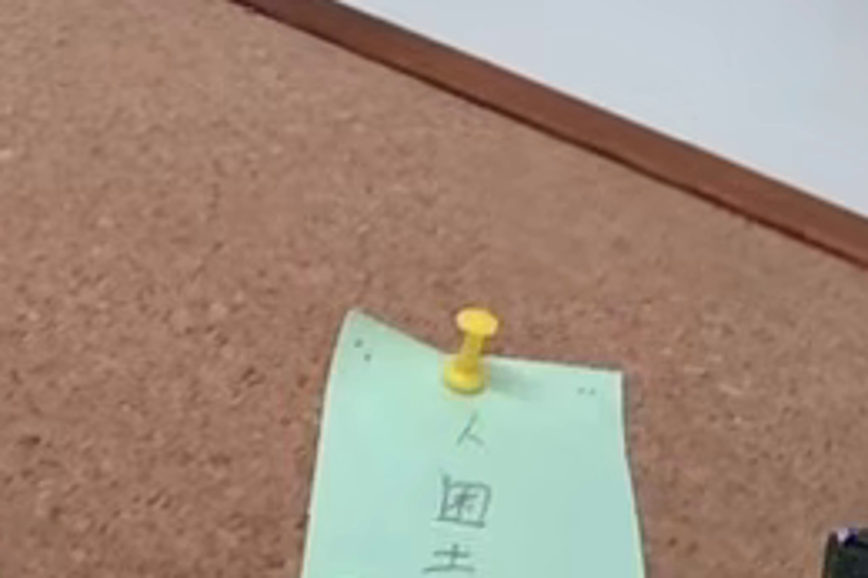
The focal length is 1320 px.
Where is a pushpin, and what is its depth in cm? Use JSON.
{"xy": [465, 369], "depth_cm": 22.3}
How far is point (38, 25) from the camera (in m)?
0.30
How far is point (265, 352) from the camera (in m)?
0.22
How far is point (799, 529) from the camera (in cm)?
20.8
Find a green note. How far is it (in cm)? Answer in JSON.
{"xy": [475, 512], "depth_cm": 20.0}
